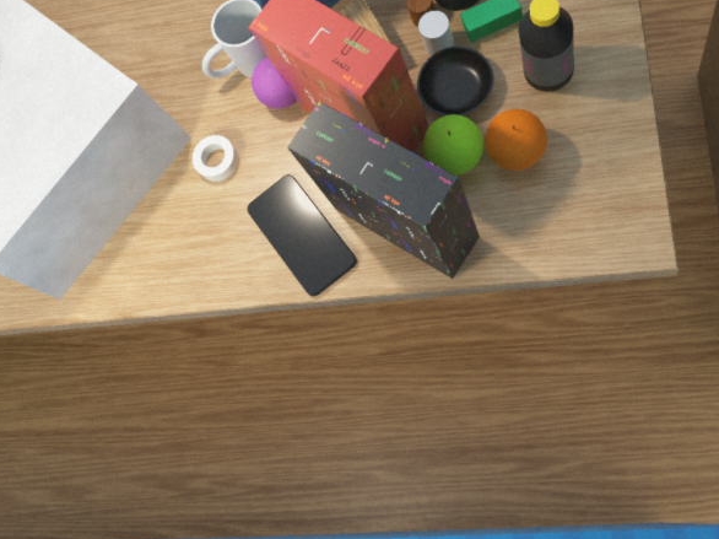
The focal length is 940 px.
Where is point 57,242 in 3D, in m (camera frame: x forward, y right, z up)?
(1.097, -0.355, 0.032)

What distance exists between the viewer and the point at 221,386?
6.511ft

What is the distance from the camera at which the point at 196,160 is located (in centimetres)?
115.8

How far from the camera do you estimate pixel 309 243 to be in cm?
110.9

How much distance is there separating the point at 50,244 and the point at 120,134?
0.15 metres

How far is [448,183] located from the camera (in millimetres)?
885

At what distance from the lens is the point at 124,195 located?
114.9cm

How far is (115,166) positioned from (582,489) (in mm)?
1112

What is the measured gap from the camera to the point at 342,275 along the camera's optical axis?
1.10 meters

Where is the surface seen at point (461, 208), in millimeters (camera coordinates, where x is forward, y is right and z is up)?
(948, 103, 62)

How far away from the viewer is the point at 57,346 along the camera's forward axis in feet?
6.87

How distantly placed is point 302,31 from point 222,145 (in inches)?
9.76

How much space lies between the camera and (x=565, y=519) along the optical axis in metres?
1.77

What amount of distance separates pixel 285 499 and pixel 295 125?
3.197 feet

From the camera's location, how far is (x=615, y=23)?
1102 mm

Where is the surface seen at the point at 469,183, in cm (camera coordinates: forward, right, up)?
(109.3, 12.8, 10.0)
